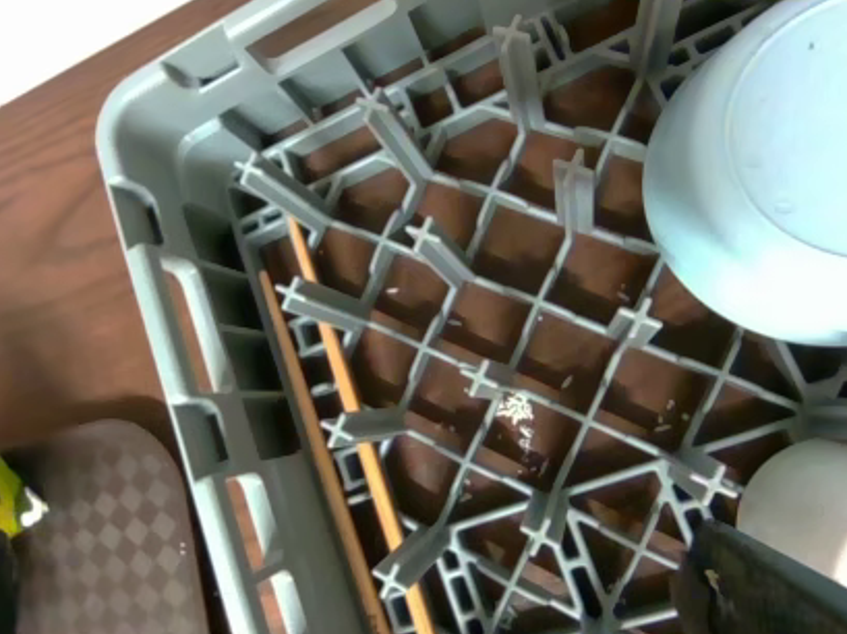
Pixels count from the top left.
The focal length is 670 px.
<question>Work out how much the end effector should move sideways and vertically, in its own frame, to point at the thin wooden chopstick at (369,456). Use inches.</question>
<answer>It's 0.5 in right and 4.1 in down in the gripper's frame.</answer>
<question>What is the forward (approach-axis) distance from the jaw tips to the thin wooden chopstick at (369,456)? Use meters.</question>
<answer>0.183 m more.</answer>
